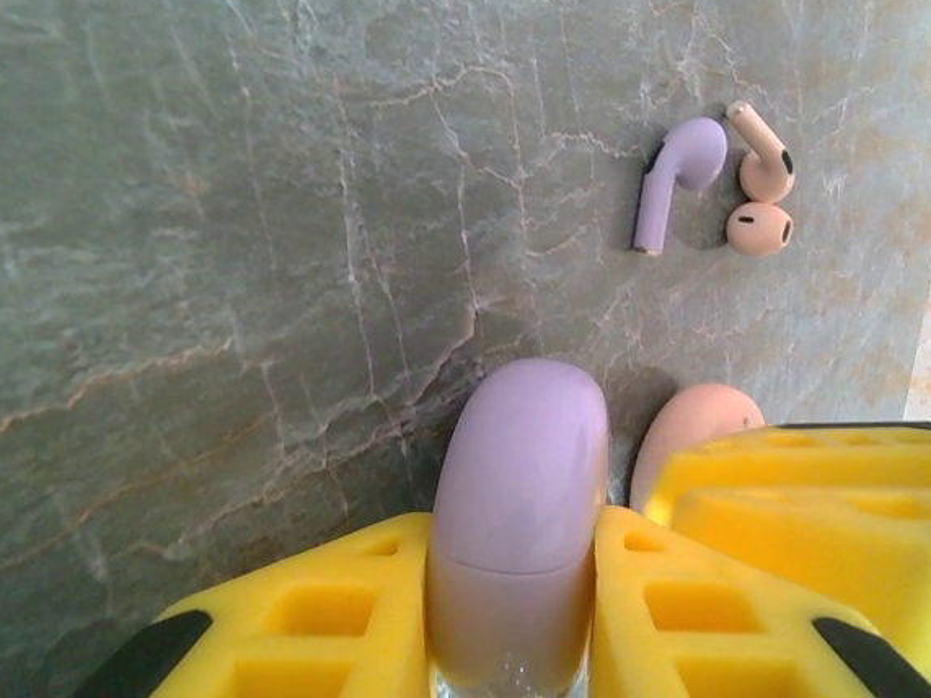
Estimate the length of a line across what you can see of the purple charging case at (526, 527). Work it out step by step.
Actual size: about 2.0 cm
Edges: (432, 514), (592, 536)
Size in the image = sqrt((592 - 432)^2 + (536 - 514)^2) = 162 px
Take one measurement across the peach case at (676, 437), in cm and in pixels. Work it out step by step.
Actual size: about 3.3 cm
Edges: (634, 468), (742, 392)
Size in the image = sqrt((742 - 634)^2 + (468 - 392)^2) = 132 px
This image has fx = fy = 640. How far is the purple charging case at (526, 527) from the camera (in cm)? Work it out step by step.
Distance = focal length * actual size / size in the image = 640 * 2.0 / 162 = 7.9 cm
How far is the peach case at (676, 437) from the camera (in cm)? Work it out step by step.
Distance = focal length * actual size / size in the image = 640 * 3.3 / 132 = 16.0 cm
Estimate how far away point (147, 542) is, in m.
0.07
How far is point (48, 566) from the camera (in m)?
0.06
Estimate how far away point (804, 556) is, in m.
0.08
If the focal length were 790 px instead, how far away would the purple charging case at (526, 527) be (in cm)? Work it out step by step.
Distance = focal length * actual size / size in the image = 790 * 2.0 / 162 = 9.8 cm
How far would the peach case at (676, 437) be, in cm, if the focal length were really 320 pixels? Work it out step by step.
Distance = focal length * actual size / size in the image = 320 * 3.3 / 132 = 8.0 cm
